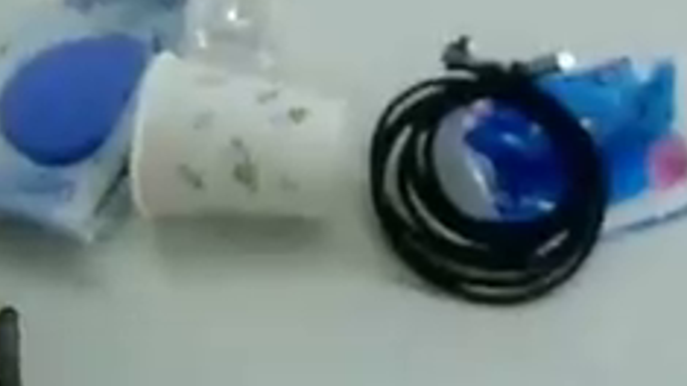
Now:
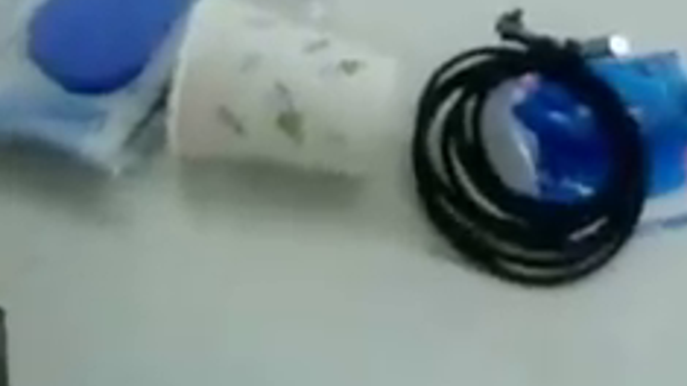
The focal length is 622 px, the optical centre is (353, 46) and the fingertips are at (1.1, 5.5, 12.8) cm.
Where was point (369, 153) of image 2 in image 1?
[326, 194]
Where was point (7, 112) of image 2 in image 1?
out of view
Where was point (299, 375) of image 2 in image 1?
out of view
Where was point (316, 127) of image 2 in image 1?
[270, 175]
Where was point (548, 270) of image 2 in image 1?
[512, 289]
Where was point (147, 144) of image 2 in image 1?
[117, 208]
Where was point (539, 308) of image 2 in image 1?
[506, 327]
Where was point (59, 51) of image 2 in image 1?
[27, 125]
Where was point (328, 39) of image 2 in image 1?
[278, 89]
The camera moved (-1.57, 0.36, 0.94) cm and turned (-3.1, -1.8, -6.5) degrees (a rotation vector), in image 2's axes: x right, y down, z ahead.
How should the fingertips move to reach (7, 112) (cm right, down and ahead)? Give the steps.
Match in image 1: out of view, so can't triangulate
Estimated depth ≈ 23.3 cm
Right of the camera ≈ -14.7 cm
Down from the camera ≈ 2.8 cm
From the fingertips = (right, down, depth) − fingertips = (-14.7, 2.8, 23.3) − (1.1, 5.5, 12.8) = (-15.8, -2.7, 10.5) cm
Would the fingertips close on that exact spot? no
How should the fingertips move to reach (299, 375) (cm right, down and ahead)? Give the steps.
Match in image 1: out of view, so can't triangulate
Estimated depth ≈ 18.9 cm
Right of the camera ≈ -1.8 cm
Down from the camera ≈ 11.2 cm
From the fingertips = (right, down, depth) − fingertips = (-1.8, 11.2, 18.9) − (1.1, 5.5, 12.8) = (-2.9, 5.7, 6.1) cm
Would the fingertips close on that exact spot? no
